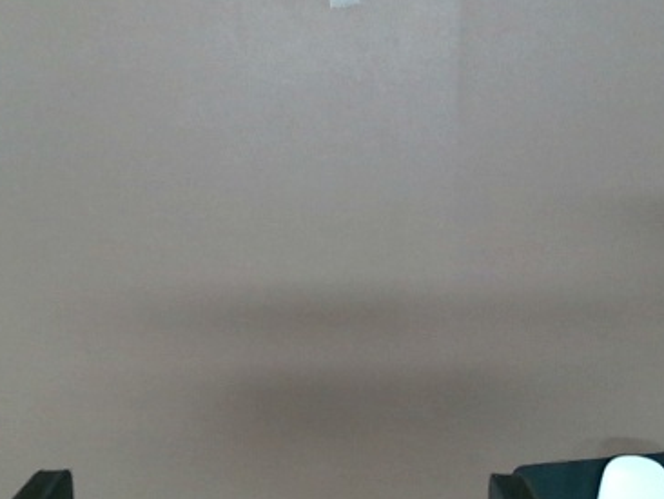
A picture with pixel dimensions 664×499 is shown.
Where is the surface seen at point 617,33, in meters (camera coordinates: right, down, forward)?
(0.223, -0.169, 0.542)

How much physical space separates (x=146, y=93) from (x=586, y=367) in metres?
0.43

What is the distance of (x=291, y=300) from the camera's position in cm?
58.9

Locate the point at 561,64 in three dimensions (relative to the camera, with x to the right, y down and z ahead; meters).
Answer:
(0.181, -0.146, 0.548)

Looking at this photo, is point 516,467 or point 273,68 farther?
point 516,467

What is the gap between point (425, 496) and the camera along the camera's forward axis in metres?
0.61

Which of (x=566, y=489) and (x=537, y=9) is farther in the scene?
(x=566, y=489)

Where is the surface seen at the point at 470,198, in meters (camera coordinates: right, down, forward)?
(0.112, -0.041, 0.569)

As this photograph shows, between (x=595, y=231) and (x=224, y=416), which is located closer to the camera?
(x=595, y=231)

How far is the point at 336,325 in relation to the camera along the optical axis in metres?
0.59

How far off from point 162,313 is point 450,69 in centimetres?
31.1

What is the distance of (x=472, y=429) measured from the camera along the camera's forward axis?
1.967 feet

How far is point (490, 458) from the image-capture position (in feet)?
1.98

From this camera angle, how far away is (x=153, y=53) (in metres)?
0.56

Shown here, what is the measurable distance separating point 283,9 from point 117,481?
0.43 meters

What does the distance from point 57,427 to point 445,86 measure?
1.448 feet

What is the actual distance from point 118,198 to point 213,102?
113 millimetres

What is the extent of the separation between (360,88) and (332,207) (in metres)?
0.10

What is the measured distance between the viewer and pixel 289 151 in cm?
56.9

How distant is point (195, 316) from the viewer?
595mm

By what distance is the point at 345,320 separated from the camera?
0.59 m
